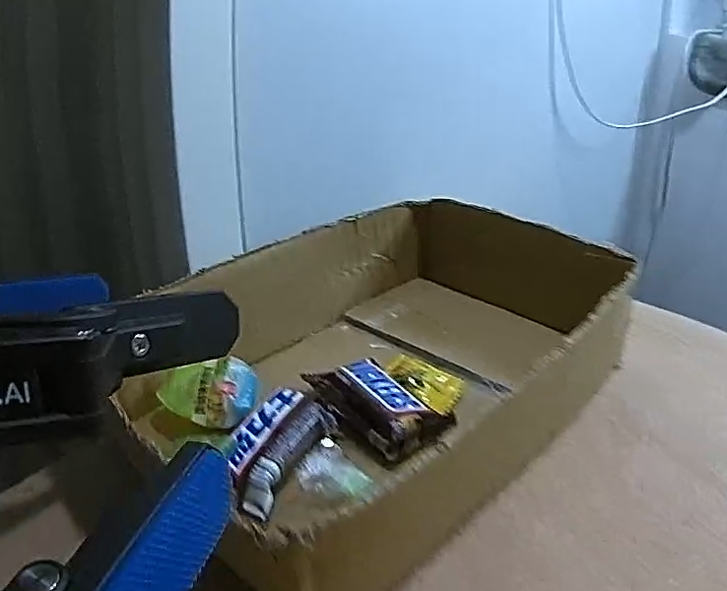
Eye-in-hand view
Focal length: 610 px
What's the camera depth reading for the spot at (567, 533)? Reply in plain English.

The image puts the spot at (567, 533) at a depth of 22.3 cm.

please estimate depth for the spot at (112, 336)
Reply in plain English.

In camera coordinates, the spot at (112, 336) has a depth of 13.4 cm.

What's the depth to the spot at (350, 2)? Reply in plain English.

The image puts the spot at (350, 2) at a depth of 33.1 cm.

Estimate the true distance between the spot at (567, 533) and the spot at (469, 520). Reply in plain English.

Measured in 3D, the distance from the spot at (567, 533) to the spot at (469, 520) is 4.1 cm.

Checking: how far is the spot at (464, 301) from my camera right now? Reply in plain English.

Along the camera's viewing axis, the spot at (464, 301) is 39.3 cm out.

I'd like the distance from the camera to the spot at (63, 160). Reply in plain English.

The scene depth at the spot at (63, 160) is 35.8 cm.

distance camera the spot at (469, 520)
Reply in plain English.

The spot at (469, 520) appears at a camera distance of 23.3 cm.

